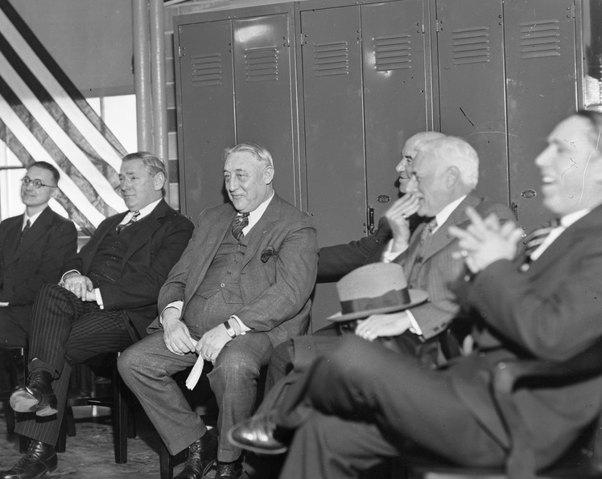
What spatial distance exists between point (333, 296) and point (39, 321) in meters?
1.39

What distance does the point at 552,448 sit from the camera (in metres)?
3.05

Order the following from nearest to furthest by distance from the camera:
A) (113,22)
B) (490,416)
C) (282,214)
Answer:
(490,416) < (282,214) < (113,22)

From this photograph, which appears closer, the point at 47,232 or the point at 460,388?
the point at 460,388

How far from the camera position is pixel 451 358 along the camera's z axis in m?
3.20

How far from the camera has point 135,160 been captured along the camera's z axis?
4358 millimetres

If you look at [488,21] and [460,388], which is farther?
[488,21]

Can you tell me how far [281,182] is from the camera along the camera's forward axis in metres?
4.36

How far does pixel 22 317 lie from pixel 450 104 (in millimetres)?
2391

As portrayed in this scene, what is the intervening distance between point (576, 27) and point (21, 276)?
116 inches

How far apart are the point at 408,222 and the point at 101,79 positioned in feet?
7.99

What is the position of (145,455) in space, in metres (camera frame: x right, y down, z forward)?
(-0.78, 1.08, 4.26)

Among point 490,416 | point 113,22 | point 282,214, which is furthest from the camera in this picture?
point 113,22

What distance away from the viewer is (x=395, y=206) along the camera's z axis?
379 cm

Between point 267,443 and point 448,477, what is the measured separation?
685 mm

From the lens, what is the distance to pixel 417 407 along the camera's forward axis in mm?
3082

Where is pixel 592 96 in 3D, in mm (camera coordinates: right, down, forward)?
(1234, -608, 3640)

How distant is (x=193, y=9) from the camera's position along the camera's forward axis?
16.3 ft

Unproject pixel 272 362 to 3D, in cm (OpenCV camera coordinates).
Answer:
(-12, 52, 362)

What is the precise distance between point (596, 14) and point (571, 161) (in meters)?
0.86

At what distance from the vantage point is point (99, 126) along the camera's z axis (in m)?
5.26

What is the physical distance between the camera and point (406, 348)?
128 inches

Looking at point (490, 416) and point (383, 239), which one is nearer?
point (490, 416)
